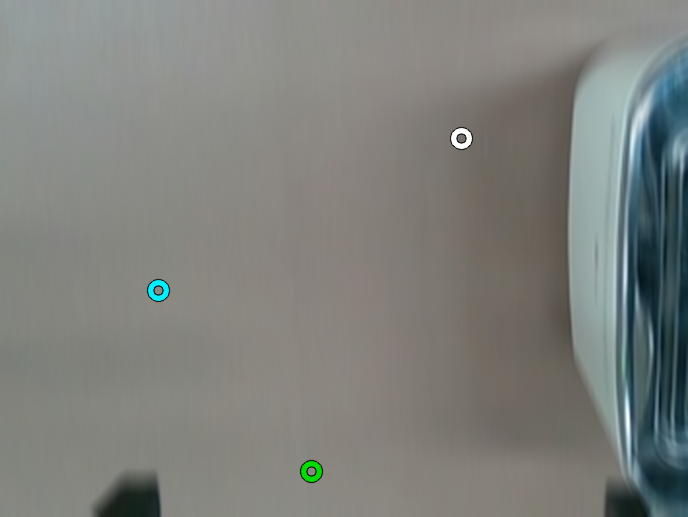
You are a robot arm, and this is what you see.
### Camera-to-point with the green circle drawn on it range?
Around 59.9 cm.

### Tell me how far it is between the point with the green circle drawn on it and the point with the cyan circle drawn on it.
Around 18.2 cm.

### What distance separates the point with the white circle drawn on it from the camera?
Around 51.8 cm.

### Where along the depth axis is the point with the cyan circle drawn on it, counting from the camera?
Around 57.5 cm.

